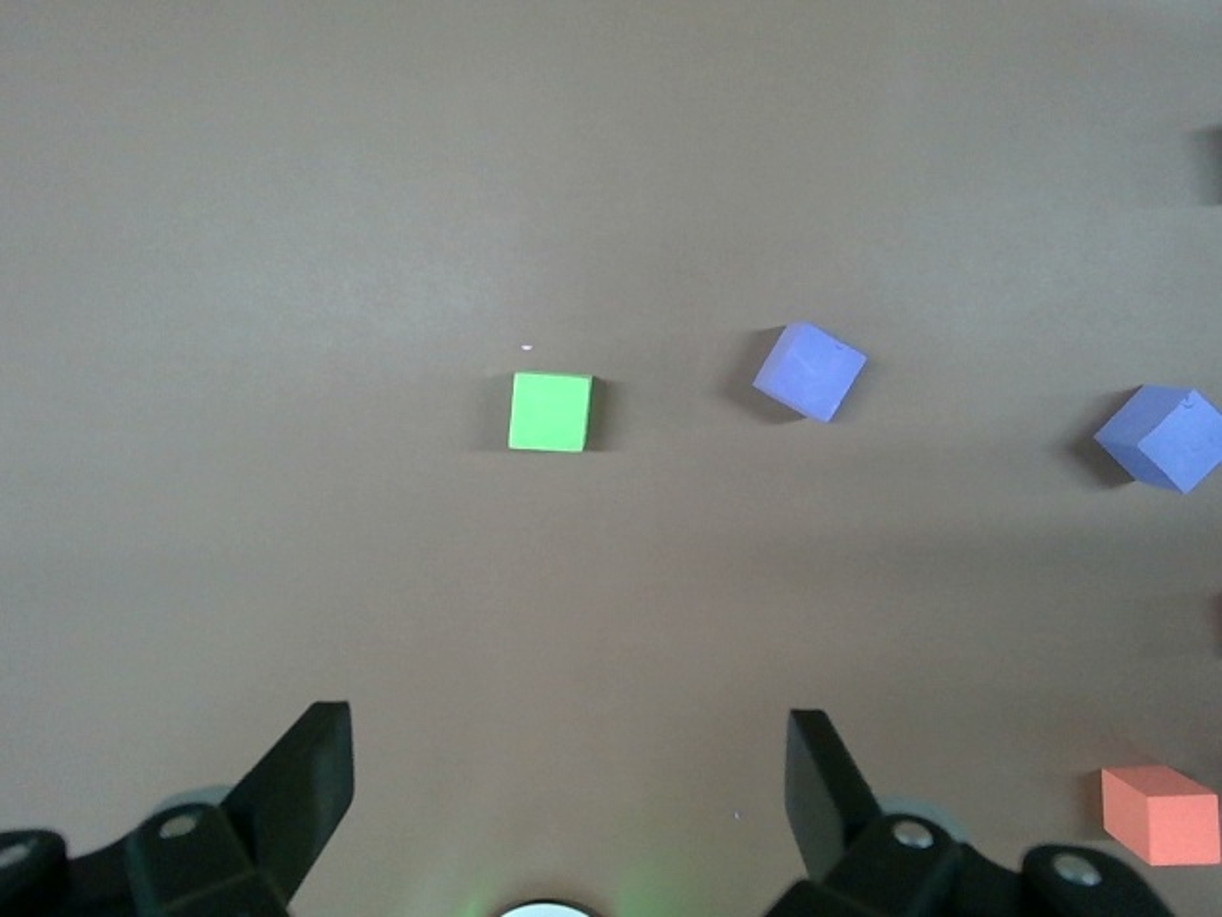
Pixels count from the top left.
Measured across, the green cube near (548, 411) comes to 6.1 centimetres.
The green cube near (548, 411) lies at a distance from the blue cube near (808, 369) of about 20.9 centimetres.
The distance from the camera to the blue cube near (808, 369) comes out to 58.2 centimetres.
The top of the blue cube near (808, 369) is 6.1 centimetres above the table.
